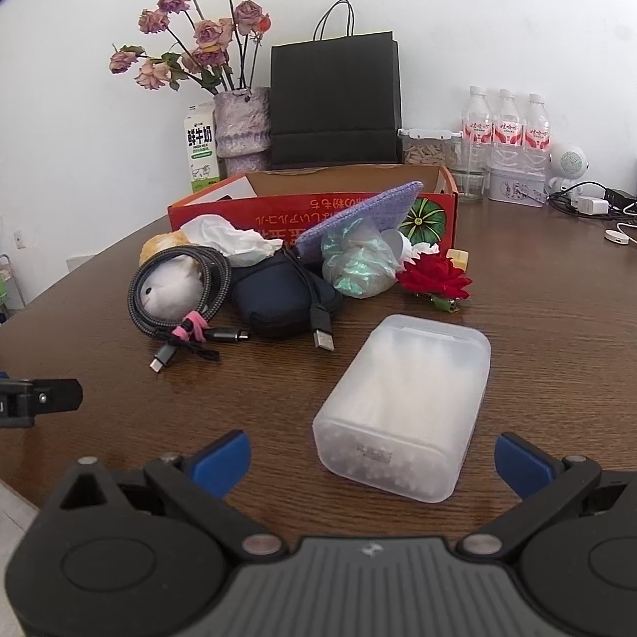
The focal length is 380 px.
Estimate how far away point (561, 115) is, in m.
0.620
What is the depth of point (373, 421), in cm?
14.9
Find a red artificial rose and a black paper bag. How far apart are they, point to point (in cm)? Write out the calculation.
Red artificial rose: at (433, 275), depth: about 28.7 cm
Black paper bag: at (335, 95), depth: about 59.5 cm
Offset across the image: about 43.6 cm
Depth offset = 59.5 - 28.7 = 30.8 cm
Total distance = sqrt(offset across the image^2 + depth offset^2) = sqrt(43.6^2 + 30.8^2) = 53.4 cm
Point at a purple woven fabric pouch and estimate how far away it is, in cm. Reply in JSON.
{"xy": [388, 209], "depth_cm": 27.0}
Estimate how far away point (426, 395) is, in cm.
16.0
